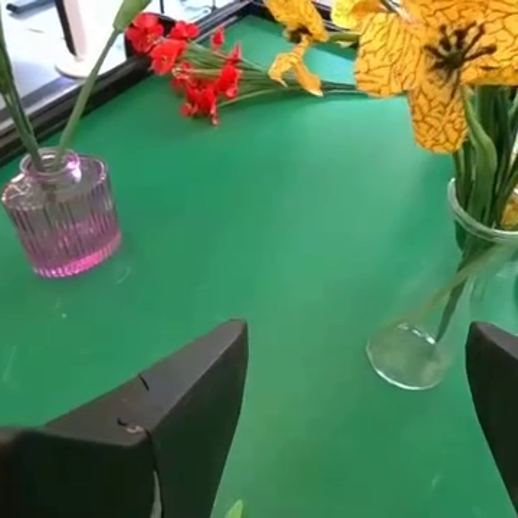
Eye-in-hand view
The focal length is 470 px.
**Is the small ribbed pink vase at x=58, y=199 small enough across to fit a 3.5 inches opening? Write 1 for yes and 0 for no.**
1

